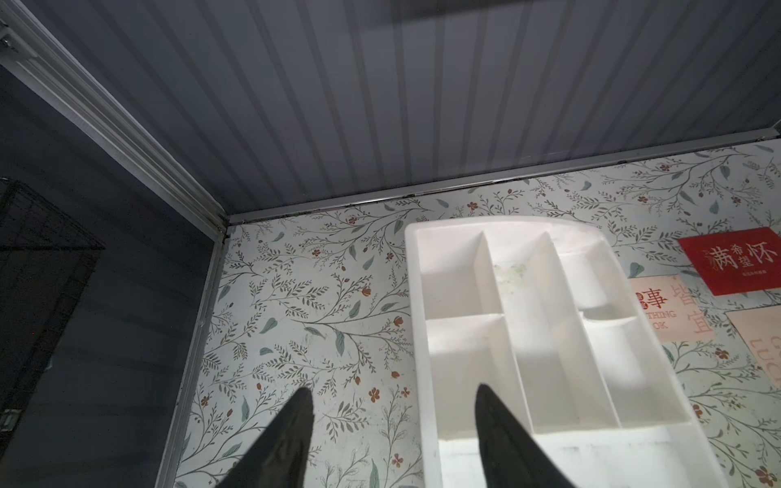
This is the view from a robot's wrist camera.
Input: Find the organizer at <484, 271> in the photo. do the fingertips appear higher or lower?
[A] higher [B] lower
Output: [B]
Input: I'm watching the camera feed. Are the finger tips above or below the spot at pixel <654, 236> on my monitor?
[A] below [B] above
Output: [A]
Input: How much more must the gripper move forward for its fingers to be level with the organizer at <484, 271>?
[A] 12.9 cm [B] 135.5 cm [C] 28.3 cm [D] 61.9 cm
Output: [A]
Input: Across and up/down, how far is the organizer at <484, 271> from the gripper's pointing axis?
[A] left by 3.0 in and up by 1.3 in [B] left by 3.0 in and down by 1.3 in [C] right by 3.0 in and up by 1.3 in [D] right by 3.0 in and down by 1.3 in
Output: [D]
